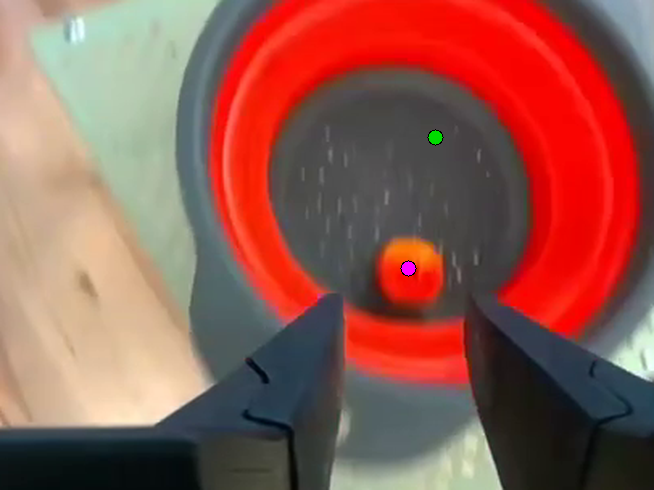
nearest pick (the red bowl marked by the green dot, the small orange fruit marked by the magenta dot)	The small orange fruit
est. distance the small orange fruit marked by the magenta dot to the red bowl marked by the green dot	8 centimetres
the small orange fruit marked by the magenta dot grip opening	3 centimetres
